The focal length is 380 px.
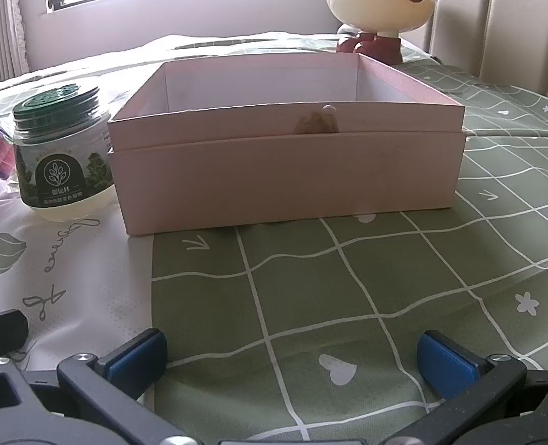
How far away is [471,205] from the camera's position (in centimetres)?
22.8

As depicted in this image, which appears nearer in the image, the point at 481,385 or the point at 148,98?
the point at 481,385

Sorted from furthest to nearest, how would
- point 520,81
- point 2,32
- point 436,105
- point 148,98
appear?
point 2,32 > point 520,81 > point 148,98 > point 436,105

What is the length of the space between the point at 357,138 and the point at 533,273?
12.0cm

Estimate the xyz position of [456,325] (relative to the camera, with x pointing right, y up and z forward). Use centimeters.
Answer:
(8.0, -4.4, 15.0)

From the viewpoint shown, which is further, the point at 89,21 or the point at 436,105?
the point at 89,21

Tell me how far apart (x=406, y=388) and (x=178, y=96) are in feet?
1.06

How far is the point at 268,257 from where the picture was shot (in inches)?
7.71

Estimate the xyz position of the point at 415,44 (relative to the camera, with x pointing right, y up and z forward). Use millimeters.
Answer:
(338, 438, 817)

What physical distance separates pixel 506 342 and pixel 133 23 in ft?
7.20

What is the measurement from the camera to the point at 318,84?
0.37 metres

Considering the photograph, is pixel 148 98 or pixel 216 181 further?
pixel 148 98

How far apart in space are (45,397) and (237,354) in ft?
0.28

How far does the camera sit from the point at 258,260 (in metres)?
0.19

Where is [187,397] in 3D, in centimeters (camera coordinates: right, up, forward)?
(-3.3, -6.4, 12.8)

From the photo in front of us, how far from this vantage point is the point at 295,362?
14.1cm

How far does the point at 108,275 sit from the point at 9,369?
0.390ft

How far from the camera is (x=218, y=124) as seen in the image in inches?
7.33

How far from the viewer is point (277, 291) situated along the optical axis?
176mm

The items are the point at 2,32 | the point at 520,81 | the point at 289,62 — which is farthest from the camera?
the point at 2,32

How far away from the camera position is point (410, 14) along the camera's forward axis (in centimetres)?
60.8

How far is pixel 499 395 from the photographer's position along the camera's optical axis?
0.209 feet

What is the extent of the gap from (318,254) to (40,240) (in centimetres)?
17.5
